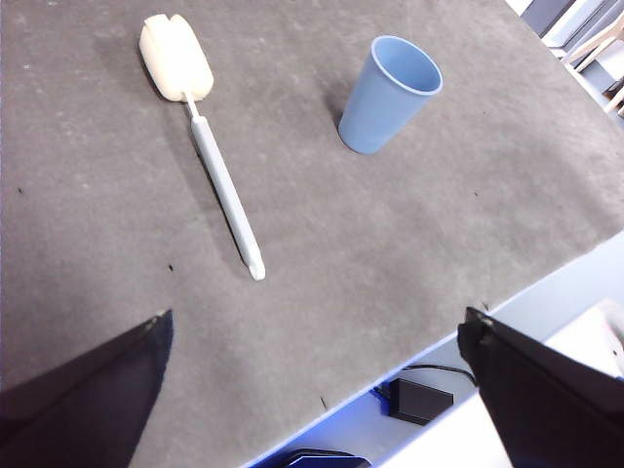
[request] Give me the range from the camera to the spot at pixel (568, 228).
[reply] 24.1 inches.
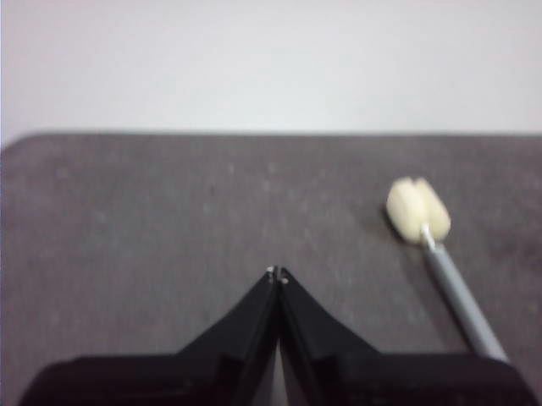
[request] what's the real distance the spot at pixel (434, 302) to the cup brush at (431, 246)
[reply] 2.5 inches.
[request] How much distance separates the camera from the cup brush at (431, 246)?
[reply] 15.2 inches.
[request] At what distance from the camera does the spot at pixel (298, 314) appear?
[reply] 3.8 inches.
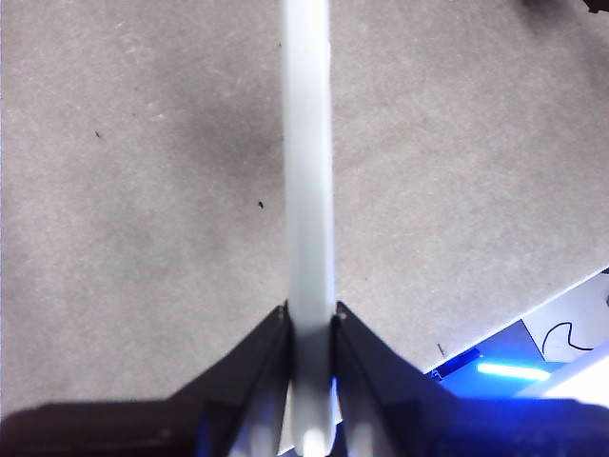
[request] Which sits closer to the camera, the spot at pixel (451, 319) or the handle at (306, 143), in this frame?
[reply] The handle at (306, 143).
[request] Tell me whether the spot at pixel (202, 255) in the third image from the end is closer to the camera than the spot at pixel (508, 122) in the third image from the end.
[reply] Yes.
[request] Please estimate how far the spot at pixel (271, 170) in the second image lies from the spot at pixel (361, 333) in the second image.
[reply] 13.5 inches.
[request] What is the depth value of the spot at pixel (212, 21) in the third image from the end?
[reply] 21.2 inches.
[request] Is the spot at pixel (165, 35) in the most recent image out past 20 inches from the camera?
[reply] No.
